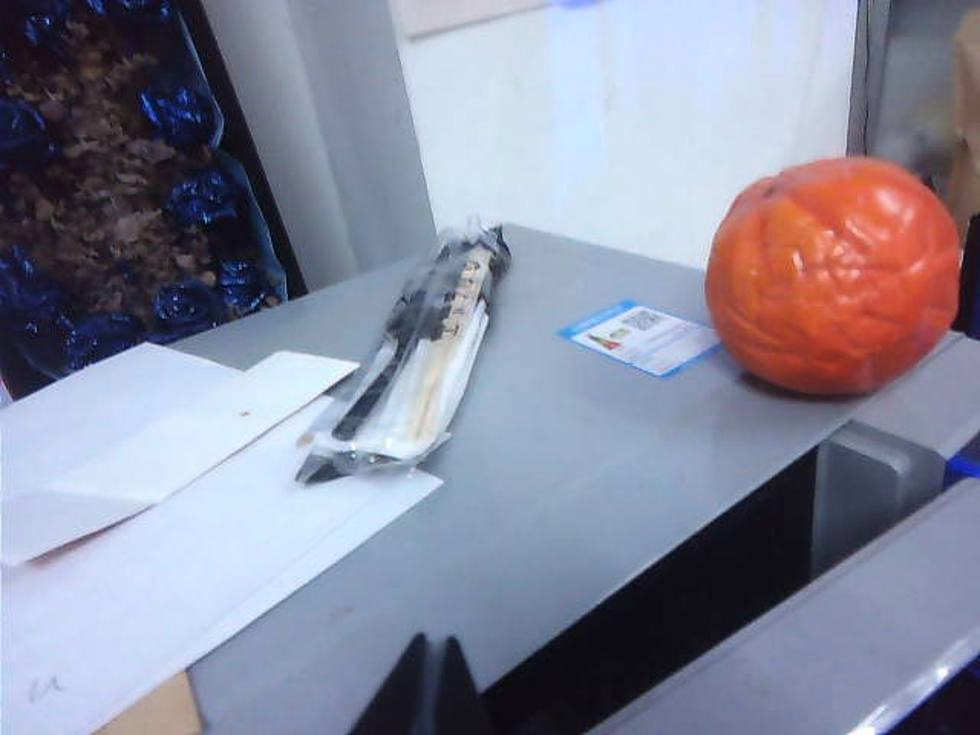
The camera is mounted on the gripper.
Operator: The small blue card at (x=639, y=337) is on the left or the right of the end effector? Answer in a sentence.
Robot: In the photo, the small blue card at (x=639, y=337) is found to the right of the gripper.
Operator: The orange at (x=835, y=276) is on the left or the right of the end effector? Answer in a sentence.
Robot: In the photo, the orange at (x=835, y=276) is found to the right of the gripper.
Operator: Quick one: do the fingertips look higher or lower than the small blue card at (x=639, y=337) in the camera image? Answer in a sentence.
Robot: In the camera image, the fingertips appear lower than the small blue card at (x=639, y=337).
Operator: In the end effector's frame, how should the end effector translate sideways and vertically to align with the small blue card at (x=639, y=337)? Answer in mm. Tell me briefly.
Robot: Shift 65mm right and 52mm down.
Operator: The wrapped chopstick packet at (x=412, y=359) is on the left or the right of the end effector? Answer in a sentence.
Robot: In the photo, the wrapped chopstick packet at (x=412, y=359) is found to the left of the gripper.
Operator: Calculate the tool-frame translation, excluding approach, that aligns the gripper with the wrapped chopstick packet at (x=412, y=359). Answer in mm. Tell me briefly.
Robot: Move the gripper 29mm left and 55mm down.
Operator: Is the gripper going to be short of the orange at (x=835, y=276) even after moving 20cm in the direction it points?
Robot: no
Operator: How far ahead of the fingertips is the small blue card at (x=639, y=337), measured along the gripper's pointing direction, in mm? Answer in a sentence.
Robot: The remaining forward travel before the fingers are even with the small blue card at (x=639, y=337) is 200mm.
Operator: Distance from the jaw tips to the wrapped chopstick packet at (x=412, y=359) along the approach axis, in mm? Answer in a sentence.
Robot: Only counting the approach direction, the wrapped chopstick packet at (x=412, y=359) is forward of the fingertip plane by 185mm.
